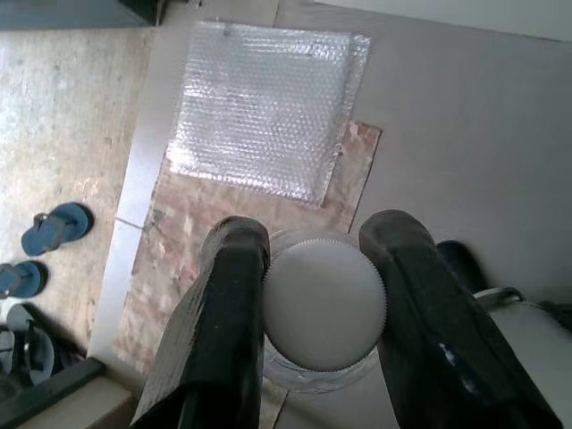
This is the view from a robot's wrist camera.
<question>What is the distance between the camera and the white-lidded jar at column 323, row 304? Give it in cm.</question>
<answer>Somewhere near 7.5 cm.</answer>
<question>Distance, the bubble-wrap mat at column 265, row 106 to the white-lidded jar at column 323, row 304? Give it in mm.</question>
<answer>Straight line: 626 mm.</answer>
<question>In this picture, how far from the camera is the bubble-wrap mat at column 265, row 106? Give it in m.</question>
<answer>0.662 m.</answer>
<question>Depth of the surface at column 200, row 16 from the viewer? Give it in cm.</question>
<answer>It's 69.5 cm away.</answer>
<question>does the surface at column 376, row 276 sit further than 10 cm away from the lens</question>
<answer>no</answer>
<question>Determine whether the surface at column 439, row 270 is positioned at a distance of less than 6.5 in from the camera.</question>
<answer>yes</answer>
